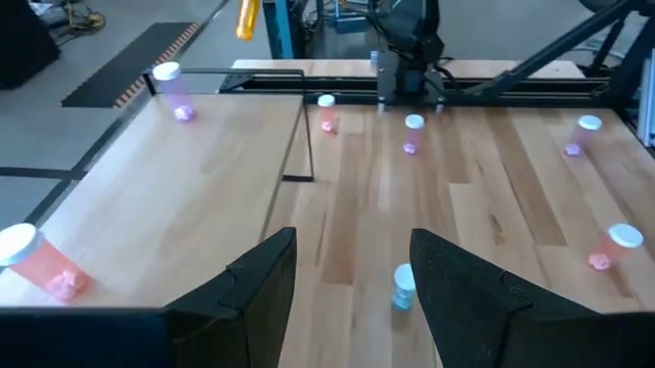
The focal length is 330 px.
### To set a sponge in the same half of the image as the white-capped pink medicine bottle at [167, 72], should the robot put it in the left or right half? Format: JSON
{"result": "left"}

### To start with the rightmost of the two items in the image, which should the arm pick up, the white-capped pink medicine bottle at [167, 72] or the orange-pink bottle at [31, 256]? Format: JSON
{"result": "the white-capped pink medicine bottle"}

### In a NumPy image array indexed as img[row, col] with row 0 at the top, is the row index of the orange-pink bottle at [31, 256] smaller than that of the white-capped pink medicine bottle at [167, 72]? Format: JSON
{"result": "no"}

### A helper must lay a rope straight from the camera to one object. Which requires the shortest rope, the orange-pink bottle at [31, 256] or the white-capped pink medicine bottle at [167, 72]? Format: JSON
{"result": "the orange-pink bottle"}

### In a nearest-first ordering of the white-capped pink medicine bottle at [167, 72] and the orange-pink bottle at [31, 256] by distance from the camera, would placing the orange-pink bottle at [31, 256] first be correct or wrong? Format: JSON
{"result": "correct"}

### In a top-to-bottom list of what's in the photo, would the white-capped pink medicine bottle at [167, 72] be placed ahead of the orange-pink bottle at [31, 256]? Format: JSON
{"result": "yes"}

